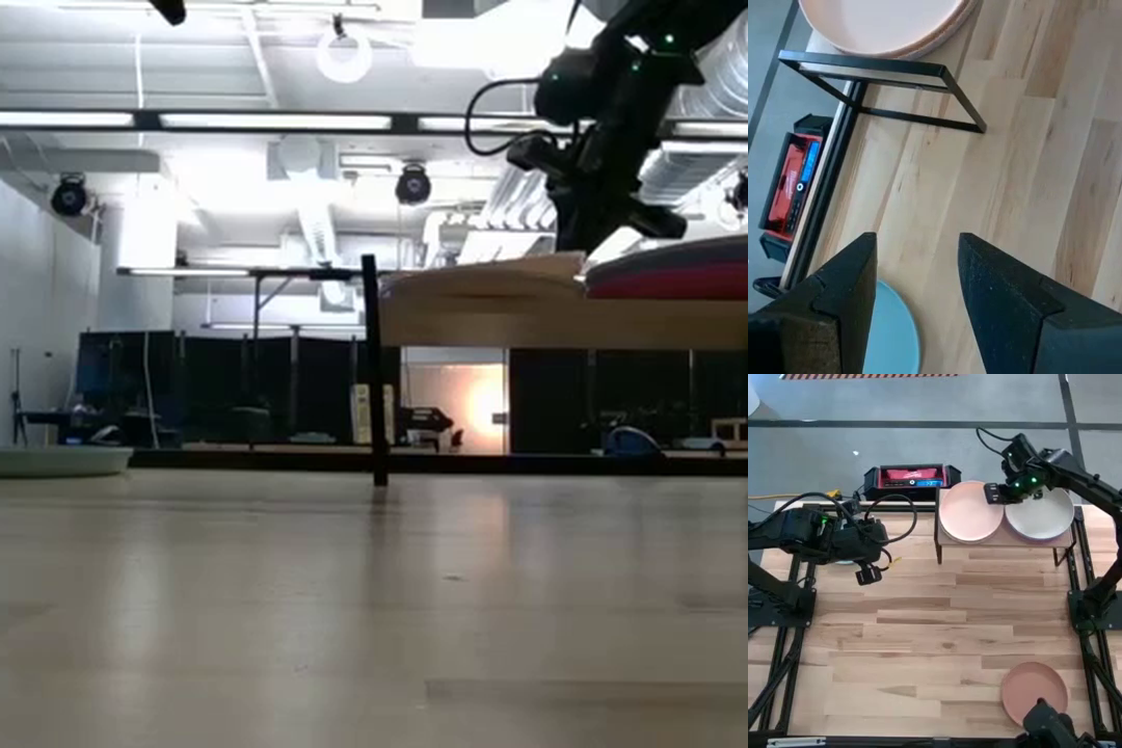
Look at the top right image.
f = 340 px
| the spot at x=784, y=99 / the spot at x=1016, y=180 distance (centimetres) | 173 |
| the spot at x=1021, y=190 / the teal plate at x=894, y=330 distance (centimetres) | 24 |
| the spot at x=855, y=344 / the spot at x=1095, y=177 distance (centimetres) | 39 |
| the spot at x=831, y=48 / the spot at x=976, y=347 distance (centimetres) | 38 |
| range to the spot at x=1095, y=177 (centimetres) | 40 |
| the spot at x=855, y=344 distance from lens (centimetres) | 7 |
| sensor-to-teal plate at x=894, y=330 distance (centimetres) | 43 |
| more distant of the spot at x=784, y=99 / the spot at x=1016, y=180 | spot at x=784, y=99 |
